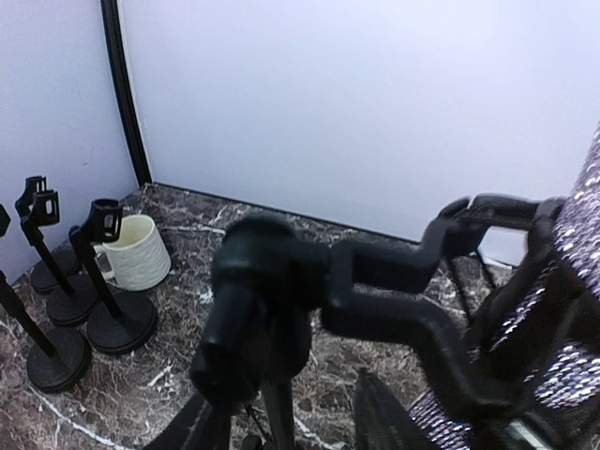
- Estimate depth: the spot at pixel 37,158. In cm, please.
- Estimated at 53 centimeters.
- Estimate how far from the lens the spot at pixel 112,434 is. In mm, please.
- Estimated at 272 millimeters.
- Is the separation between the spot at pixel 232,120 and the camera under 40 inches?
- yes
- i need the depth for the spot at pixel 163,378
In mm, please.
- Approximately 342 millimeters.
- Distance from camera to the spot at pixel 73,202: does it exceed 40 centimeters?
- yes
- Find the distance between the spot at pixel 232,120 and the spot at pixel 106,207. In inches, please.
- I'd say 14 inches.
